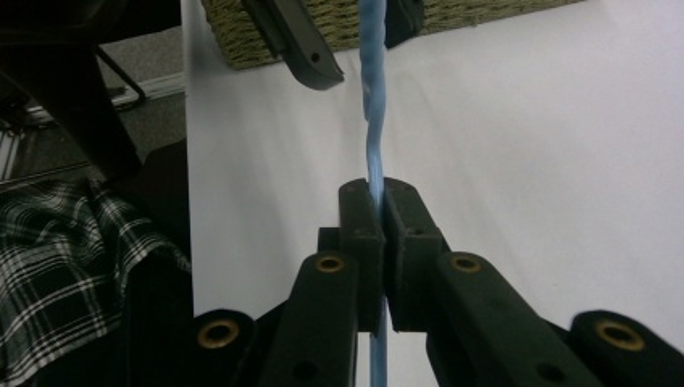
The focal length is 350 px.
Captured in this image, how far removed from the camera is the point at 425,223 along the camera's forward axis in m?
0.08

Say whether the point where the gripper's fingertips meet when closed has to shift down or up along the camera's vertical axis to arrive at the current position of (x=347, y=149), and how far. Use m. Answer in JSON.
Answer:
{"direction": "up", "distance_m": 0.042}

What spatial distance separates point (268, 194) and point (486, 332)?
231 millimetres

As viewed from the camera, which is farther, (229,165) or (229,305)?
(229,165)

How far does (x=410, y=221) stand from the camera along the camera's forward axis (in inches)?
3.31

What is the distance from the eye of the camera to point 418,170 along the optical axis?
0.891 feet

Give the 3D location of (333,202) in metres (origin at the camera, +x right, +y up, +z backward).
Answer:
(-0.006, -0.007, -0.264)

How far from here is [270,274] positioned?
0.24 m

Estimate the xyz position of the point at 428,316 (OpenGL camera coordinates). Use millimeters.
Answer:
(20, -28, -79)

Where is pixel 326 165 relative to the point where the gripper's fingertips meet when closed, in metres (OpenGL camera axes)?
(-0.020, 0.029, -0.167)

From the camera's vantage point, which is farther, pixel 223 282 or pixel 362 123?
pixel 362 123

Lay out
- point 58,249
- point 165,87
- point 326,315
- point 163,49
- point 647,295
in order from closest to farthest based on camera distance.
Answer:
point 326,315 < point 647,295 < point 58,249 < point 165,87 < point 163,49

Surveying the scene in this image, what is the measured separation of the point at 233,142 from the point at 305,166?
68mm

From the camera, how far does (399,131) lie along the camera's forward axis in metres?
0.29

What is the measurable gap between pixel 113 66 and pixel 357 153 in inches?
45.76

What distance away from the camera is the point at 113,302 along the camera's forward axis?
0.27m

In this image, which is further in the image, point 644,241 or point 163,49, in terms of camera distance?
point 163,49

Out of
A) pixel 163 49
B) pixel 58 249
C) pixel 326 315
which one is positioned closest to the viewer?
pixel 326 315

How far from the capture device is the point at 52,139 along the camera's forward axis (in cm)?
122.0

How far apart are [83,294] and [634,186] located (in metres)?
0.41

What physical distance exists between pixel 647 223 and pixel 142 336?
0.36 m

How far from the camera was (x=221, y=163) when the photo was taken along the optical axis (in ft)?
0.94

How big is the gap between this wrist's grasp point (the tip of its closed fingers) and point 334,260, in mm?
39

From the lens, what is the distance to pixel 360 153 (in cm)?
28.2

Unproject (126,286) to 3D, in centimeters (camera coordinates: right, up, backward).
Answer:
(-16.8, -7.3, -27.3)

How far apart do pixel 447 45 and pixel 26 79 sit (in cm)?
41.6

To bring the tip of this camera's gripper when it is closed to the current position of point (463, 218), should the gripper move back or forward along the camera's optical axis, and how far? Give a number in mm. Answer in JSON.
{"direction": "forward", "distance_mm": 139}
